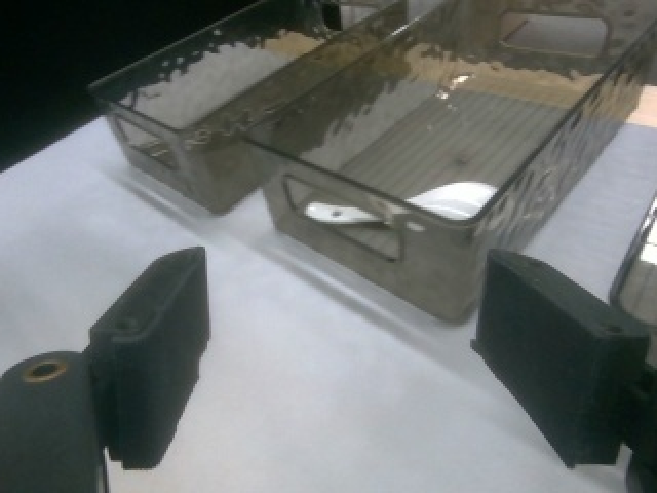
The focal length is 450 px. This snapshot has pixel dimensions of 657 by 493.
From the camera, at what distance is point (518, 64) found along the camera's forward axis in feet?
1.27

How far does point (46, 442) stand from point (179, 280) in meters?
0.03

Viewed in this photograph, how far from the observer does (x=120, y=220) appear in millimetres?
355

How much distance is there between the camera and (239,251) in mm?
307

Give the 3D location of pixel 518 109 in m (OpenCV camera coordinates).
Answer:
(0.154, -0.111, 0.370)

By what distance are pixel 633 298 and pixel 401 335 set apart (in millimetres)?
120

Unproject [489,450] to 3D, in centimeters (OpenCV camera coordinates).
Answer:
(6.9, 8.9, 19.7)

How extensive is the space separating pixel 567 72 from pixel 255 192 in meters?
0.27

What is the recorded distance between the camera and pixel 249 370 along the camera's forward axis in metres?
0.24

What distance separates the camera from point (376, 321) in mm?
251

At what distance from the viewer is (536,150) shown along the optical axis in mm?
213

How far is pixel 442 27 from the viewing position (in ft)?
1.24

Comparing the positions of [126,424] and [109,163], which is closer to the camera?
[126,424]

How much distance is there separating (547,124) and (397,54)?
127mm

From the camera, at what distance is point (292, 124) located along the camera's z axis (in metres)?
0.29

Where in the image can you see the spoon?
(428,204)

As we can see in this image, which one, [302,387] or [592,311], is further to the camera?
[302,387]

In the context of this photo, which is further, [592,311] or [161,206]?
[161,206]
